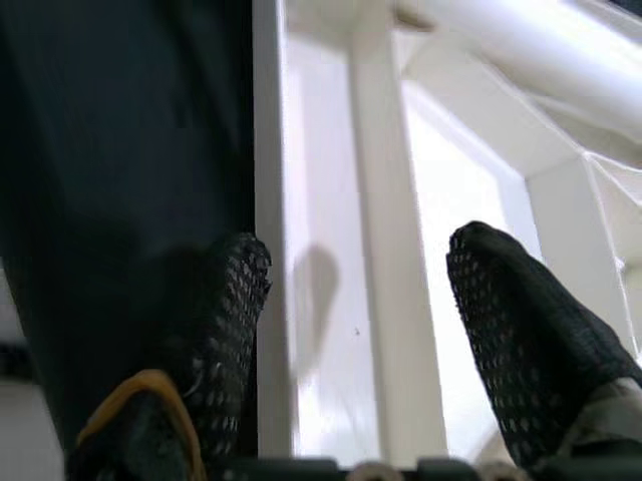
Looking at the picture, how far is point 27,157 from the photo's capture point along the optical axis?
0.129 m

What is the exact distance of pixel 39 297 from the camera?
120 millimetres

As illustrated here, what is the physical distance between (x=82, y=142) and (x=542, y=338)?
5.78 inches

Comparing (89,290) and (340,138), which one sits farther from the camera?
(340,138)

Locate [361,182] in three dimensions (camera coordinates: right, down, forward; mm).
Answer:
(17, -23, 181)

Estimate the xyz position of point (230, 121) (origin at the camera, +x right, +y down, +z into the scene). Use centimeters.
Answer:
(-3.9, -4.6, 16.6)

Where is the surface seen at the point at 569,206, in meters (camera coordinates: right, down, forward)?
(0.136, -0.015, 0.222)

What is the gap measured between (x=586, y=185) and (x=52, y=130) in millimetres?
250

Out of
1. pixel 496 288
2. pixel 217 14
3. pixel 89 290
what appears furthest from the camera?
pixel 217 14

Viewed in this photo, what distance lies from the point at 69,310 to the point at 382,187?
4.84 inches

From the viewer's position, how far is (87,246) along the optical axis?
0.420 ft

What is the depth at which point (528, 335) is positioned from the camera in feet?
0.215

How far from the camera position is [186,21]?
169 mm

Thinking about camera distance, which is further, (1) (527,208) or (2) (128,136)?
(1) (527,208)

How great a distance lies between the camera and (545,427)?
2.42 inches

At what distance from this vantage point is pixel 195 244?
143 millimetres

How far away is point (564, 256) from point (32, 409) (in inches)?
9.90

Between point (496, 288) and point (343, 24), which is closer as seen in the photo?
point (496, 288)

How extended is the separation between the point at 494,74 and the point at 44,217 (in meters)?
0.202

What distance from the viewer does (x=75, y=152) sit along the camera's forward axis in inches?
5.30

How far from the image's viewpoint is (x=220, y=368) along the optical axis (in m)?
0.066

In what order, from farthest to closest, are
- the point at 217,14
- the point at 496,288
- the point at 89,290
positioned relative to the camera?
1. the point at 217,14
2. the point at 89,290
3. the point at 496,288

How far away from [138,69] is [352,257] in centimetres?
11.1
